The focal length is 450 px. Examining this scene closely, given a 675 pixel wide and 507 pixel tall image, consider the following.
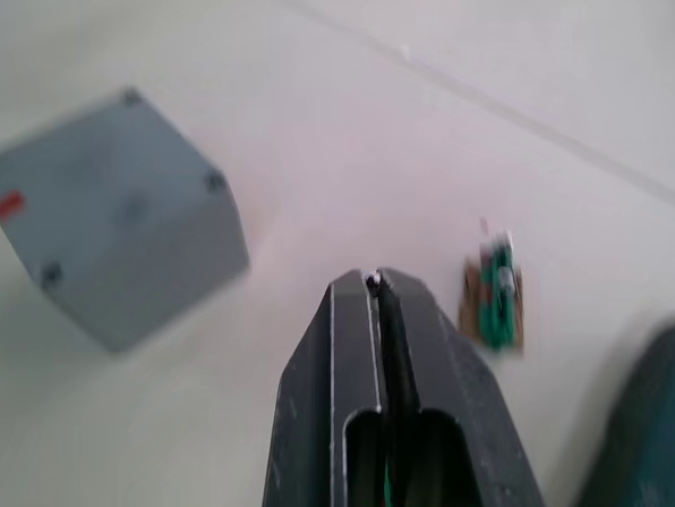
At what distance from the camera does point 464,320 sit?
7.58 inches

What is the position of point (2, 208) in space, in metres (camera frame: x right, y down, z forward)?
(-0.120, -0.016, 0.159)

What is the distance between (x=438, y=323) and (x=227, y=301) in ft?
0.498

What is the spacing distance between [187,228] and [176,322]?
56 mm

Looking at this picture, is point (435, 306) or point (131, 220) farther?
point (131, 220)

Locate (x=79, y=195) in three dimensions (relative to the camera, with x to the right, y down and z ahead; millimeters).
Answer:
(-94, -21, 162)

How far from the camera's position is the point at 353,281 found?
0.086 meters

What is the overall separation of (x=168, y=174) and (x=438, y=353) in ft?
0.447

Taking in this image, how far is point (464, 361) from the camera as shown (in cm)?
6.6

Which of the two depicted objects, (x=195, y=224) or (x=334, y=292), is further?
(x=195, y=224)

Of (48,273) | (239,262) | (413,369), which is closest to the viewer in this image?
(413,369)

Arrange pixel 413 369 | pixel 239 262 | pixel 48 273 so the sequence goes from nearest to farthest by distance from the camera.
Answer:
pixel 413 369
pixel 48 273
pixel 239 262

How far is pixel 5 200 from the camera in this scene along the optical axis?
161 millimetres

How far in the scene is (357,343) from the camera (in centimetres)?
6.8

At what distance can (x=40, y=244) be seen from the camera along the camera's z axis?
5.91 inches

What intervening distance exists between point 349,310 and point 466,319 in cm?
13.0

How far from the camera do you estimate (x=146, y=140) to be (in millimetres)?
178

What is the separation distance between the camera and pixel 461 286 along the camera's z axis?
0.205 m

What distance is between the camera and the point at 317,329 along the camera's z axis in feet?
0.245

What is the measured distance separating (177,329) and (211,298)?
20 mm

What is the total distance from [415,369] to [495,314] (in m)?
0.132

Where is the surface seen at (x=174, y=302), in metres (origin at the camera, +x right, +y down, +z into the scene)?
(-0.071, 0.021, 0.193)

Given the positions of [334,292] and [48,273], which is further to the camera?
[48,273]
